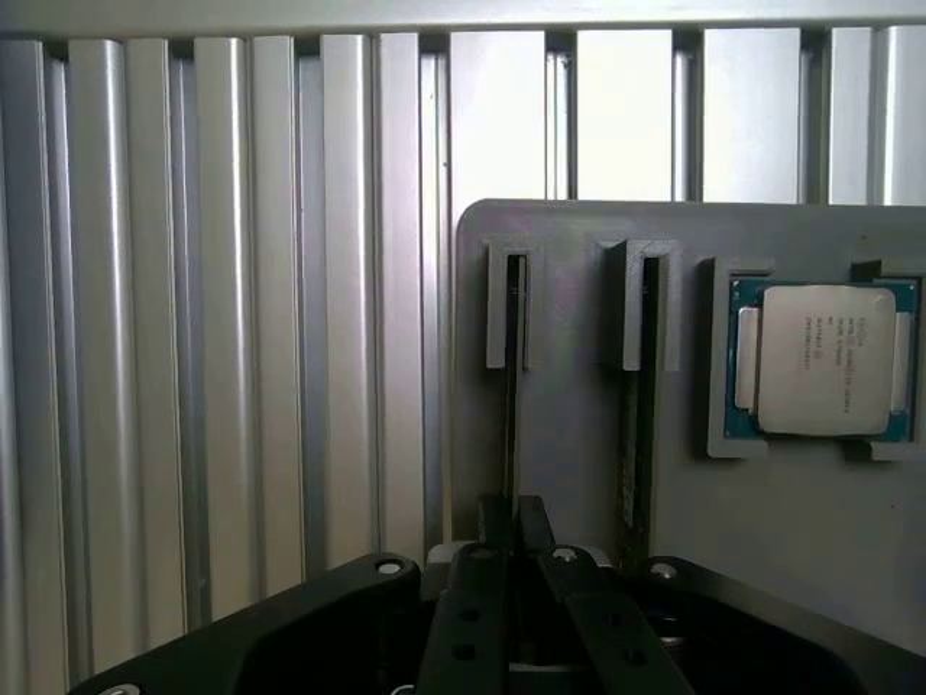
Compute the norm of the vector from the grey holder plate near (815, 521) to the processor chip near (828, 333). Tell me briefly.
Close to 60 mm.

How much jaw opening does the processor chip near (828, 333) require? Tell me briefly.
Maybe 37 mm.

